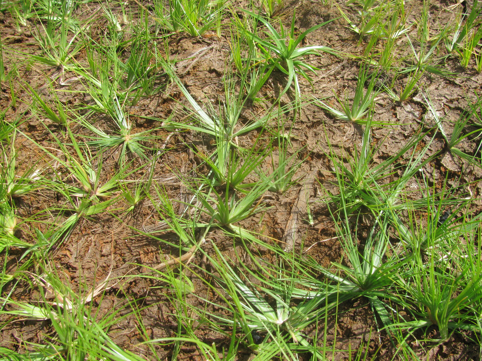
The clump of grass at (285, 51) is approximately 19 cm in width.
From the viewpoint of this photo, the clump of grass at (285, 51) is 70 cm away.
